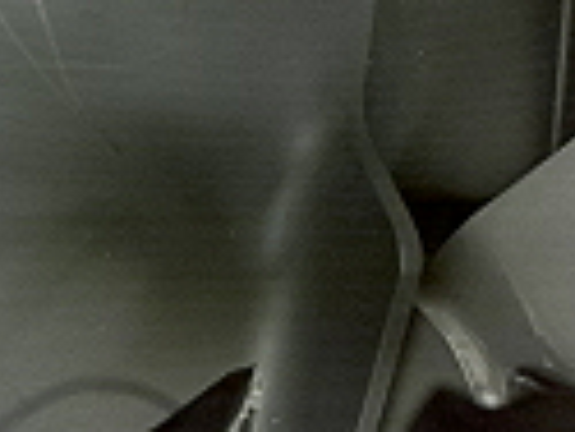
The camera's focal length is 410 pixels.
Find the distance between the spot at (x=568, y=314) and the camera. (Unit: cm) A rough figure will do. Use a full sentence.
The camera is separated from the spot at (x=568, y=314) by 12 centimetres.

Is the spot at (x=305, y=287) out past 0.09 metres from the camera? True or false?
True

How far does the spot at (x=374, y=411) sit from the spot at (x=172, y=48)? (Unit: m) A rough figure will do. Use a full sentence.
The Euclidean distance from the spot at (x=172, y=48) to the spot at (x=374, y=411) measures 0.15 metres.

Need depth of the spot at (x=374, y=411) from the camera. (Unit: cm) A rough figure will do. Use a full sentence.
The distance from the camera to the spot at (x=374, y=411) is 16 centimetres.

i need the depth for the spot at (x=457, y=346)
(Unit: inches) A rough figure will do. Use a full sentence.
Measured from the camera, the spot at (x=457, y=346) is 6 inches away.

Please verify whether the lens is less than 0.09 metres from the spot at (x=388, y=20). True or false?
False

